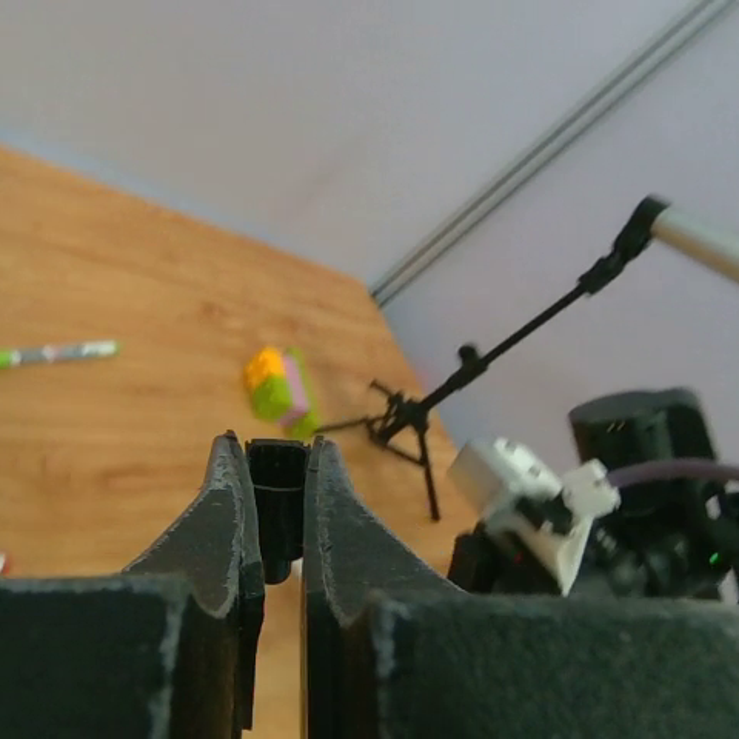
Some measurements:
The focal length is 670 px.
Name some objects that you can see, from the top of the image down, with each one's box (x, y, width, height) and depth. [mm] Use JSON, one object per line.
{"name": "black tripod", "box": [317, 199, 351, 321], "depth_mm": 704}
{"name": "colorful toy block", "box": [245, 348, 75, 91], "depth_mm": 623}

